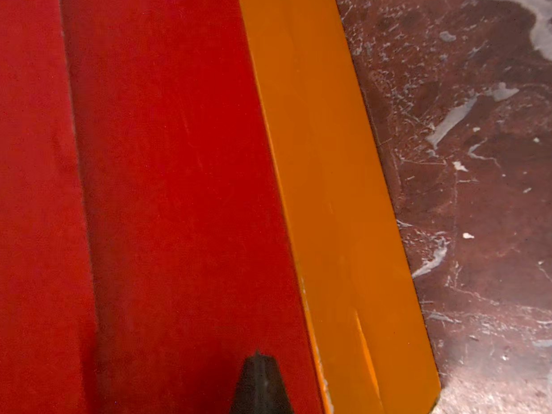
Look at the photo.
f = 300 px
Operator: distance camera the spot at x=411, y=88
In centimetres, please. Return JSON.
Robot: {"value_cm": 21.1}
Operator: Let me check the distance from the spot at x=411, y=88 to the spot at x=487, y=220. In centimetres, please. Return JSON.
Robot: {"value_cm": 9.2}
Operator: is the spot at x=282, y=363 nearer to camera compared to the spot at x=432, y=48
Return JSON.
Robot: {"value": true}
